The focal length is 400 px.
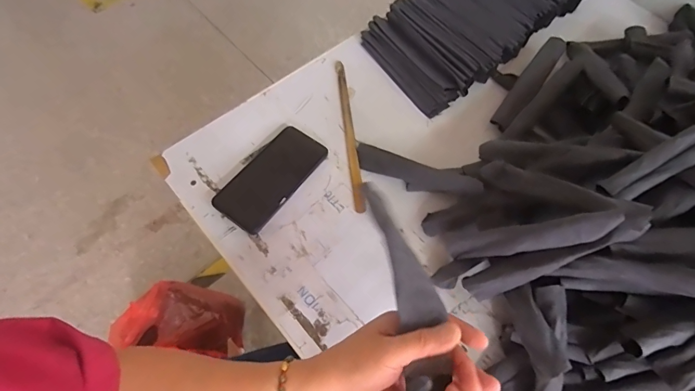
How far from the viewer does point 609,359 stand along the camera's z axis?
1.316 feet

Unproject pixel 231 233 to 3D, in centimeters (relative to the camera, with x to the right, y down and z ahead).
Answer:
(-15.4, 5.1, 53.2)

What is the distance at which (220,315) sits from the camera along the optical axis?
1136mm

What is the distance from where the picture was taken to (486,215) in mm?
500

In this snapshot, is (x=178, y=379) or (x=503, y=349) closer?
(x=178, y=379)

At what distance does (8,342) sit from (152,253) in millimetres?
1042

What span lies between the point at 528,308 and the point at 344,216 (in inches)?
9.91

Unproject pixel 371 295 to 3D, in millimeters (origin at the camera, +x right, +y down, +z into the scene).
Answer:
(30, 124, 498)

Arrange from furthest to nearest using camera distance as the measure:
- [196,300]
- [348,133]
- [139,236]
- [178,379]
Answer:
[139,236] → [196,300] → [348,133] → [178,379]

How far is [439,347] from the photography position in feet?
1.057

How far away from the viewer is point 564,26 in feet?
2.406

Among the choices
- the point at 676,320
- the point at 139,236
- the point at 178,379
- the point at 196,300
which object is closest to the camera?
the point at 178,379

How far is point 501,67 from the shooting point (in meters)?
0.679

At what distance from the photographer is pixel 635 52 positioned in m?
0.613

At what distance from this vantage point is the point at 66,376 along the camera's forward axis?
0.289 meters

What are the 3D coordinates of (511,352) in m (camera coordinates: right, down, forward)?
(0.188, 0.180, 0.460)

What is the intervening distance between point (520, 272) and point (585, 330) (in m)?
0.088

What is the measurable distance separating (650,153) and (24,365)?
0.573 m

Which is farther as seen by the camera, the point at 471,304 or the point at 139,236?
the point at 139,236

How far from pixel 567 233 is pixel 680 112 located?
24.5 cm

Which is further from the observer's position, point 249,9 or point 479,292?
point 249,9

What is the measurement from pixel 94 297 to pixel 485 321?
126.9 cm

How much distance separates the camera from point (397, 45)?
66.2 cm
